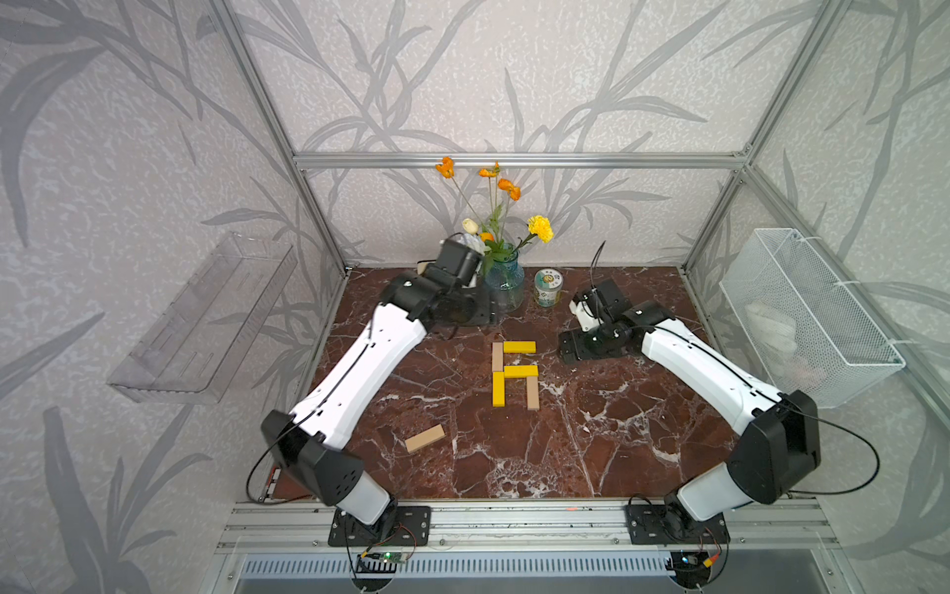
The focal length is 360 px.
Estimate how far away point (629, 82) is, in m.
0.844
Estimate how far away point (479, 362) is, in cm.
100.7
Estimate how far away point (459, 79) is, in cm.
83.6
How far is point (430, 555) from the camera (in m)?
0.727
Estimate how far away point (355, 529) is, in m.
0.617
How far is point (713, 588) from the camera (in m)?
0.691
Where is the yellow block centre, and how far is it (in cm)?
(511, 371), 97.7 cm
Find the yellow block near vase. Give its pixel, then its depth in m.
(508, 347), 1.032 m
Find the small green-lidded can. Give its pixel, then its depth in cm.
(548, 281), 107.9 cm
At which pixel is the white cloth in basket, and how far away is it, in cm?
(777, 331), 77.6 cm
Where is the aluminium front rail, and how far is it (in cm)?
(532, 524), 76.6 cm
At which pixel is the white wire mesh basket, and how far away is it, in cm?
(796, 324), 77.8 cm
